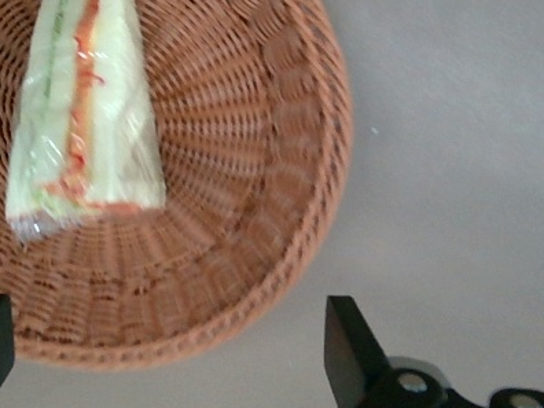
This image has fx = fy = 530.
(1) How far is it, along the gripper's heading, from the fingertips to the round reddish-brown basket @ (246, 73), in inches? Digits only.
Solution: 7
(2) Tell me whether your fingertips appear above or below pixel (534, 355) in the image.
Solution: above
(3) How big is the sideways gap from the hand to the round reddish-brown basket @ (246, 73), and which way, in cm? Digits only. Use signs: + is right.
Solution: 3
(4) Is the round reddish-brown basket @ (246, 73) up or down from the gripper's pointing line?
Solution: up
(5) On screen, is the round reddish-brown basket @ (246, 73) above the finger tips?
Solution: yes
